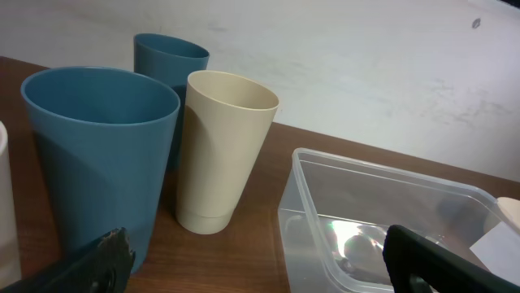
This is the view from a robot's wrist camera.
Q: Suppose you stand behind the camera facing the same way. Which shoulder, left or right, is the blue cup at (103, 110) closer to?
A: left
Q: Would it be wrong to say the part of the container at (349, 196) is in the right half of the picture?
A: no
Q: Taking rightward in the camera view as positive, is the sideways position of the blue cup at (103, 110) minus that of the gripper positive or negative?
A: negative
